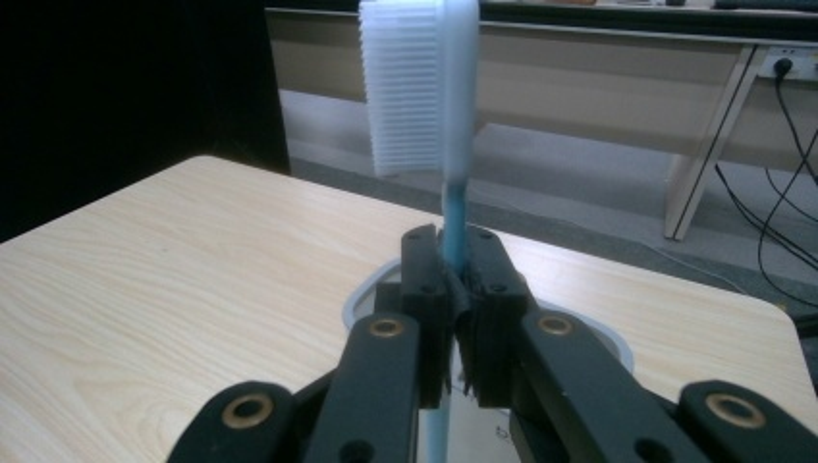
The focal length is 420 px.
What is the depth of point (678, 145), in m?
1.372
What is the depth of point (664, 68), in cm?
128.0
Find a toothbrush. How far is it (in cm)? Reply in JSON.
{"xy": [419, 33], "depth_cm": 7.6}
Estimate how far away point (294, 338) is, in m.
0.365
